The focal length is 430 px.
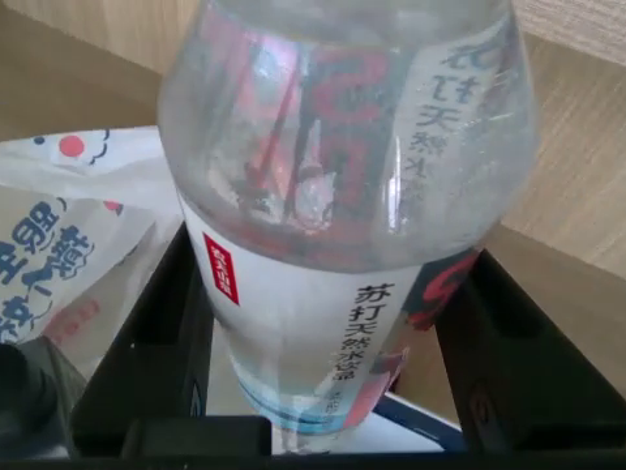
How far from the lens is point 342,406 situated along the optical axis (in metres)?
0.111

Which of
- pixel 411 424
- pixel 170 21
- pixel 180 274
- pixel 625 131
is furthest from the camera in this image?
pixel 170 21

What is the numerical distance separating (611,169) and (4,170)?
423 millimetres

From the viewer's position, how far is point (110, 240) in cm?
32.3

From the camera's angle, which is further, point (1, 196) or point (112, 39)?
point (112, 39)

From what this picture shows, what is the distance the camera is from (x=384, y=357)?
94 millimetres

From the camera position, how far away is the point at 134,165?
0.284 metres

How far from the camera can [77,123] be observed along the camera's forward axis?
1.553 ft

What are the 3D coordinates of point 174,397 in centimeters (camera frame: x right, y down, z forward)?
(-2.3, 2.7, 6.9)

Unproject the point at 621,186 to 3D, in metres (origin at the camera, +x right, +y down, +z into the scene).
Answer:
(0.237, -0.038, 0.345)

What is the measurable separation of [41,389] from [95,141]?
156 millimetres

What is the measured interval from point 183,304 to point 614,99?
1.108ft

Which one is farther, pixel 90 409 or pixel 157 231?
pixel 157 231

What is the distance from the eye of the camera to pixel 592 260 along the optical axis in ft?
1.311

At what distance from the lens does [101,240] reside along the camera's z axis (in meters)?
0.316

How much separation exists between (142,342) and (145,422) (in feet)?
0.064

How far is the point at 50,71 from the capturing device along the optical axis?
1.739 ft

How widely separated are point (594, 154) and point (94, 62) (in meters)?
0.587

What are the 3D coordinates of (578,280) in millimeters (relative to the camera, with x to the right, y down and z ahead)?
(251, 43, 421)

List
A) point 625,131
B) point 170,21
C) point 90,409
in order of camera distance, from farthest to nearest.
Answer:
point 170,21
point 625,131
point 90,409

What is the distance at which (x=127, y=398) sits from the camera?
6.7 centimetres

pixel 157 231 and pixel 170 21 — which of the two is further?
pixel 170 21

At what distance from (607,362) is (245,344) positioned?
0.390 meters
